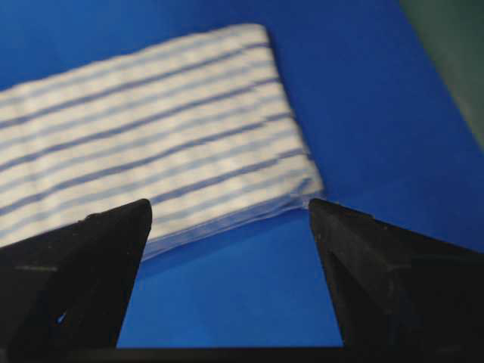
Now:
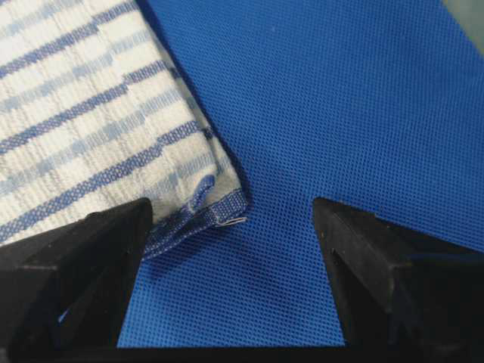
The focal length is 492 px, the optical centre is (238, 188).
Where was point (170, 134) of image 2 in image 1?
[284, 153]
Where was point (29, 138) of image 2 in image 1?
[206, 142]
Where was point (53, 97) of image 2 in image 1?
[222, 122]
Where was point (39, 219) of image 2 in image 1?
[205, 185]
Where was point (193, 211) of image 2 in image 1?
[292, 196]
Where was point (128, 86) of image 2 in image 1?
[266, 123]
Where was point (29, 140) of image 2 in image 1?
[205, 142]
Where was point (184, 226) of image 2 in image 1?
[285, 204]
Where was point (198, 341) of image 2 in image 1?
[282, 270]
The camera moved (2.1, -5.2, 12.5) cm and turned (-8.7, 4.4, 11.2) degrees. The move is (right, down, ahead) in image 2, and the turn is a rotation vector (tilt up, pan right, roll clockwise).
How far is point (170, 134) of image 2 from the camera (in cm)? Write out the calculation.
Match in image 1: (284, 153)
Lens distortion: small
Corrected for the turn = (284, 153) rotated by (8.7, -4.4, -11.2) degrees = (232, 72)
Disparity in x = 232 - 170 = 62 px
Pixels from centre = 232 - 238 = -6 px
Depth = (focal length * move right - pixels from centre * move ahead) / disparity = (492 * 2.1 - (-6) * 12.5) / 62 = (1033.2 - (-75)) / 62 = 1108.2 / 62 = 17.9 cm
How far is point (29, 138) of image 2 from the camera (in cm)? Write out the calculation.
Match in image 1: (206, 142)
Lens distortion: small
Corrected for the turn = (206, 142) rotated by (8.7, -4.4, -11.2) degrees = (151, 76)
Disparity in x = 151 - 29 = 122 px
Pixels from centre = 151 - 238 = -87 px
Depth = (focal length * move right - pixels from centre * move ahead) / disparity = (492 * 2.1 - (-87) * 12.5) / 122 = (1033.2 - (-1087.5)) / 122 = 2120.7 / 122 = 17.4 cm
